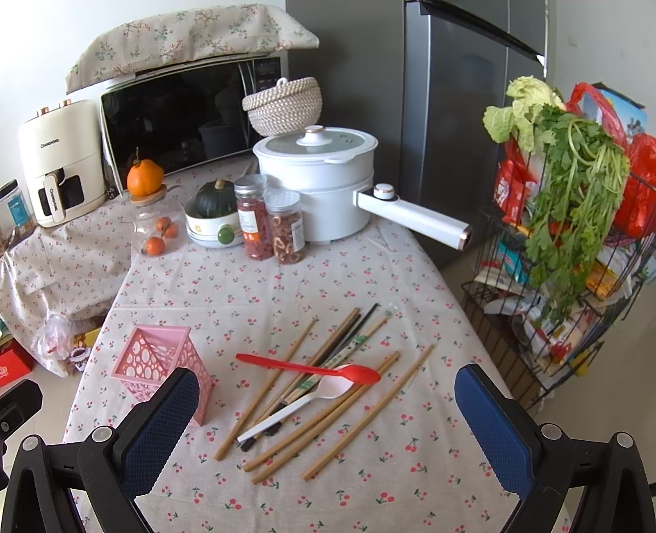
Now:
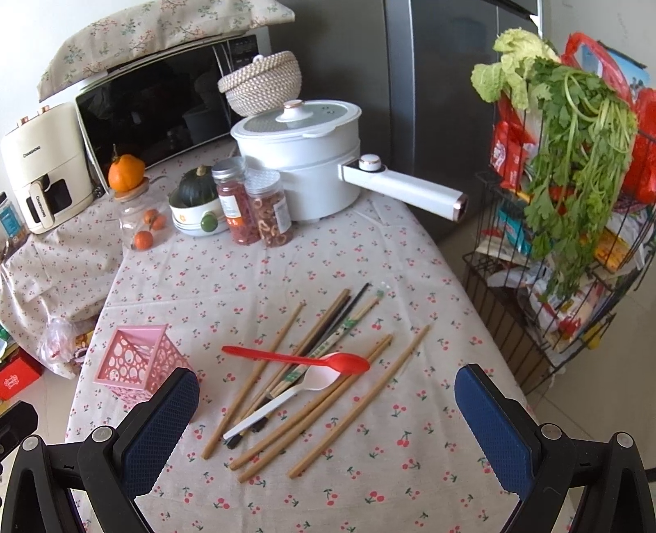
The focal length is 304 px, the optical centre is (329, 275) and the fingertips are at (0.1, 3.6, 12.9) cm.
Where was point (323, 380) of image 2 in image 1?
[335, 389]
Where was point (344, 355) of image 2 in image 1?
[356, 366]
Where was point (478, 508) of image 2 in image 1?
[481, 509]
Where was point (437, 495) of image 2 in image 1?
[443, 496]
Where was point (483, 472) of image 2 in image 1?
[484, 475]
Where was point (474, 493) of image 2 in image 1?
[477, 495]
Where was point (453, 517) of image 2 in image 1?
[458, 517]
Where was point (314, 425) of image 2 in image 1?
[326, 431]
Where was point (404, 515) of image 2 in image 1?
[413, 515]
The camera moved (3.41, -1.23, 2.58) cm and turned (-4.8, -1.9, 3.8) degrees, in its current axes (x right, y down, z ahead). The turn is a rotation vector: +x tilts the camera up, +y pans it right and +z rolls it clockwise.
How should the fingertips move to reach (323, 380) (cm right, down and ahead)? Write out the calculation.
Match in image 1: (335, 389)
Lens distortion: too large to triangulate
Depth ≈ 32.3 cm
Right of the camera ≈ -0.7 cm
Down from the camera ≈ 11.6 cm
Offset = (right, down, depth) − fingertips = (-0.7, 11.6, 32.3) − (0.1, 3.6, 12.9) = (-0.8, 8.0, 19.4) cm
Between the fingers? no
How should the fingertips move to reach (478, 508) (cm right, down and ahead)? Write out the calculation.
Match in image 1: (481, 509)
Lens distortion: large, but it has little effect on this depth
Without the rotation = (481, 509) rotated by (4.8, 1.9, -3.8) degrees = (499, 464)
Disparity in y = 464 − 508 = -44 px
Pixels from centre = 464 − 275 = 189 px
Depth = (focal length × move down − pixels from centre × move ahead) / disparity = (304 × (-1.23) − 189 × 2.58) / (-44) = (-373.92 − 487.62) / (-44) = -861.54 / (-44) = 19.6 cm
Right of the camera ≈ 14.1 cm
Down from the camera ≈ 21.9 cm
Offset = (right, down, depth) − fingertips = (14.1, 21.9, 19.6) − (0.1, 3.6, 12.9) = (14.0, 18.3, 6.7) cm
Between the fingers? no
